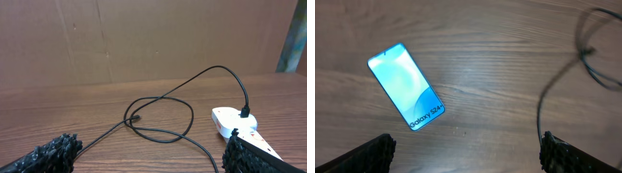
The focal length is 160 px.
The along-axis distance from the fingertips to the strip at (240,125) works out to 0.159 meters.
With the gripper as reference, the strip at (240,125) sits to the right.
